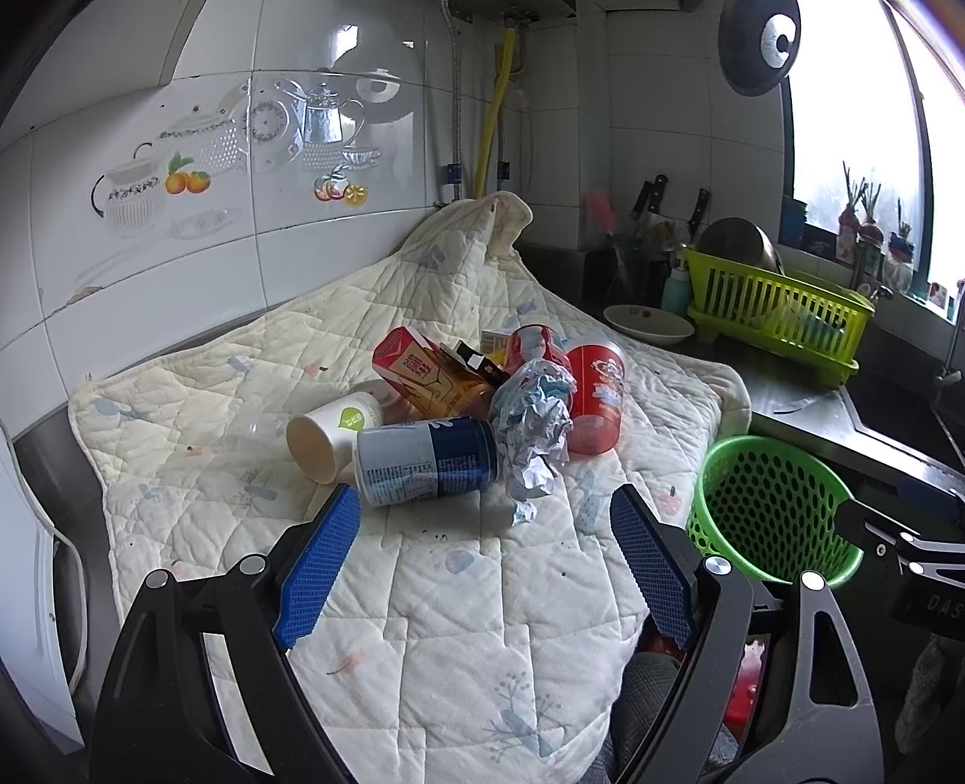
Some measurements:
**Question:** The white paper cup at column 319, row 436 should sit in the middle of the final image. Trimming is not allowed, only adding canvas: which side, left or right?
A) left B) right
**Answer:** A

**Question:** Would turning the camera right swing it toward or away from the white paper cup?
A) away from B) toward
**Answer:** A

